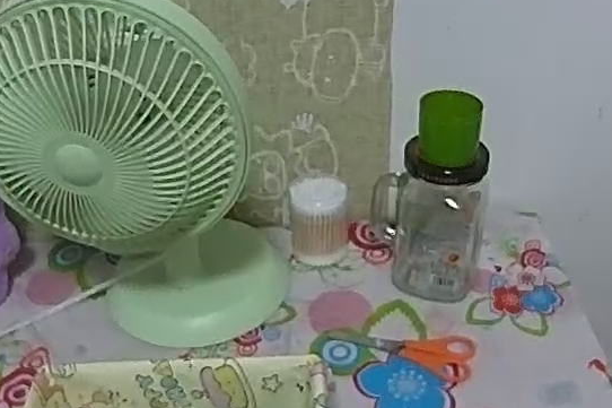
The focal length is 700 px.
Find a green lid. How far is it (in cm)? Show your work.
Position in the image: (448, 114)
Opposite edges: (448, 168), (452, 90)
Span in pixels = √((452 - 448)² + (168 - 90)²) = 78 px
Real span ≈ 6.4 cm
Distance = focal length · real span / span in pixels = 700 · 6.4 / 78 = 57.4 cm
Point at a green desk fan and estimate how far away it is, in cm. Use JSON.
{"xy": [103, 110], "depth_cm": 40.5}
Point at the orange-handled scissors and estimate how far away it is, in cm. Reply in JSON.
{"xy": [442, 355], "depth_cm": 58.3}
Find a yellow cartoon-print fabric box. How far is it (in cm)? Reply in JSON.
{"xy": [272, 390], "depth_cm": 46.1}
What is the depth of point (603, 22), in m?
0.634
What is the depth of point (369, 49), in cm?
63.7
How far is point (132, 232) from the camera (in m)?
0.482
